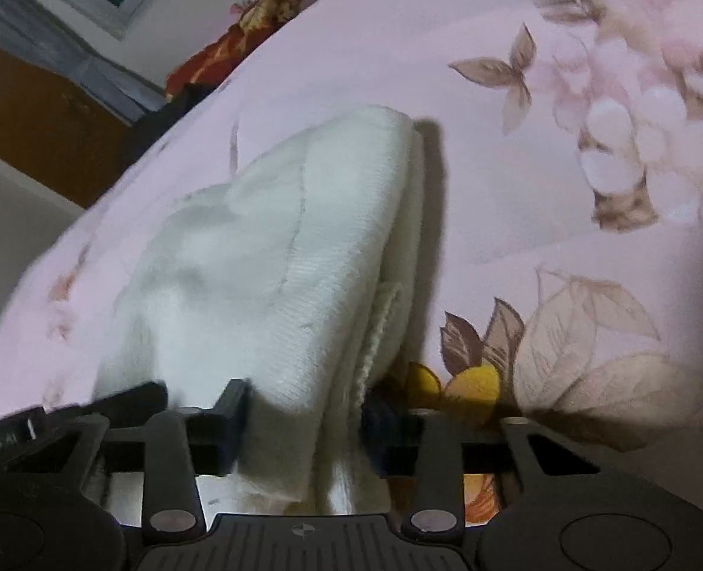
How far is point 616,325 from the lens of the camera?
0.367ft

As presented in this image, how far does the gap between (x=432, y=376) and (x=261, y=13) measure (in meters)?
1.205

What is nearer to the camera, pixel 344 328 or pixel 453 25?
pixel 344 328

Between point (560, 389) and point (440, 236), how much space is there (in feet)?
0.247

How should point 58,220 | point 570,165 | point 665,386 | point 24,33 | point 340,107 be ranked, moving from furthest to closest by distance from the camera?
point 58,220 > point 24,33 > point 340,107 > point 570,165 > point 665,386

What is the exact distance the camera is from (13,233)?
1971 mm

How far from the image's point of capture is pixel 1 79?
4.864 ft

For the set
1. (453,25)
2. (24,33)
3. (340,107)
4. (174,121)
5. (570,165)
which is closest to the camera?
(570,165)

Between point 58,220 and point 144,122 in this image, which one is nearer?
point 144,122

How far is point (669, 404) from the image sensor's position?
9.2cm

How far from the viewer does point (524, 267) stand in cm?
14.0

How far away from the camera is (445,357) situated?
0.473ft

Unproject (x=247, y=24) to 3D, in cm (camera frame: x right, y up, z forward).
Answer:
(-27.5, 74.1, 107.0)

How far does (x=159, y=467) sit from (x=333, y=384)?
60 millimetres

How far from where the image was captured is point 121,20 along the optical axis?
1.463 m

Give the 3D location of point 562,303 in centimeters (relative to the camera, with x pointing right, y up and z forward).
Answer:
(6.6, -0.5, 12.6)

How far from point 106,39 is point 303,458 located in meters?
2.070

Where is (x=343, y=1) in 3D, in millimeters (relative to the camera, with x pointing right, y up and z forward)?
(0, 231, 307)

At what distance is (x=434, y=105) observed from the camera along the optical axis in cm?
19.9

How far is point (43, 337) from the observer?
0.478 metres

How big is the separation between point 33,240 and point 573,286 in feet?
8.933

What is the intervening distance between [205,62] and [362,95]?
1.280m

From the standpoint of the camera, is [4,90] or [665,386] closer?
[665,386]
